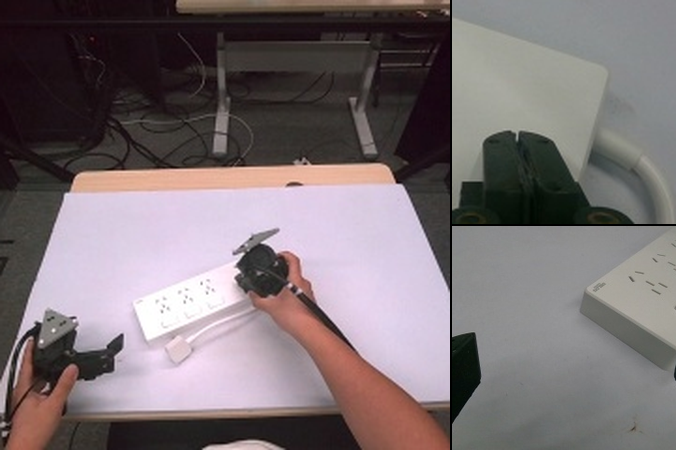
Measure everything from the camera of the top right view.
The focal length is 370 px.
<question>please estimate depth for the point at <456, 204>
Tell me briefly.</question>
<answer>It's about 106 mm away.</answer>
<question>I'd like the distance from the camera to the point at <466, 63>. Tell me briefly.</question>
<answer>The depth is 129 mm.</answer>
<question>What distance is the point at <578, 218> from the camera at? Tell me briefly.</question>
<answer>Roughly 73 mm.</answer>
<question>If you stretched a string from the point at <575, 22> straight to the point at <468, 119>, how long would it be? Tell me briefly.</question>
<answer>My estimate is 80 mm.</answer>
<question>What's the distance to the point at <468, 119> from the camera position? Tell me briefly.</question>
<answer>120 mm from the camera.</answer>
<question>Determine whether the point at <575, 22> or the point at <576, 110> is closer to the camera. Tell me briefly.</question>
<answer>It's the point at <576, 110>.</answer>
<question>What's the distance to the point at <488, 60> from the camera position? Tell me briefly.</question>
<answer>131 mm or so.</answer>
